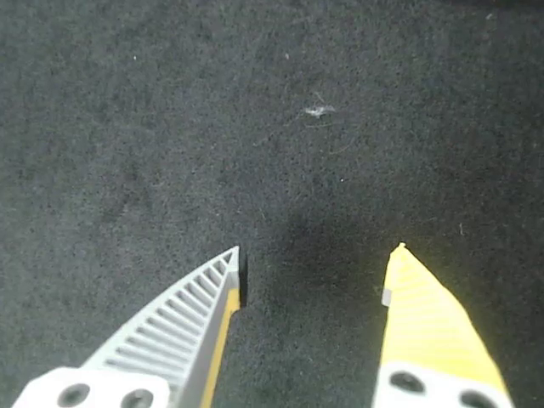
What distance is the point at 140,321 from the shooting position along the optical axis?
0.093m

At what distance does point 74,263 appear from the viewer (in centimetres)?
15.1

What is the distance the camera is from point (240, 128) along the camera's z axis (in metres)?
0.143

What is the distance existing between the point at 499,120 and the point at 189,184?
114mm

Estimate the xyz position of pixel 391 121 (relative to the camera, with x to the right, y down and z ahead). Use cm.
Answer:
(4.6, -2.8, 13.9)

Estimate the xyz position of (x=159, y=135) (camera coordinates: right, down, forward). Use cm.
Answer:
(-3.9, -2.4, 14.6)

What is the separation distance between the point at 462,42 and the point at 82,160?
145 mm

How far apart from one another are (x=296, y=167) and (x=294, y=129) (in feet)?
0.046

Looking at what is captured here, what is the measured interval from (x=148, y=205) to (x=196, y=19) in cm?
7.1

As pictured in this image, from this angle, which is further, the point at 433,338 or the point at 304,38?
the point at 304,38

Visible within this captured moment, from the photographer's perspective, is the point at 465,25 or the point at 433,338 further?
the point at 465,25

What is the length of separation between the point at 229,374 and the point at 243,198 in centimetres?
6.7

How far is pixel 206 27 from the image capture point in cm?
14.2

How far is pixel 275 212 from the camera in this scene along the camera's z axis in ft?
0.471

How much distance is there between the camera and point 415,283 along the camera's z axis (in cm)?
10.8

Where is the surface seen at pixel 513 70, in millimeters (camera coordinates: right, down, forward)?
(88, -45, 135)

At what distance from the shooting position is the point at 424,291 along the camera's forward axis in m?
0.104

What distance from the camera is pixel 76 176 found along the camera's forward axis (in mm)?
149

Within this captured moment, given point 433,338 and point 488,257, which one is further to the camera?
point 488,257

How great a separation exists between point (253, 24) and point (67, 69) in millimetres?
73

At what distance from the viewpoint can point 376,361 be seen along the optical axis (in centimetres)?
14.4
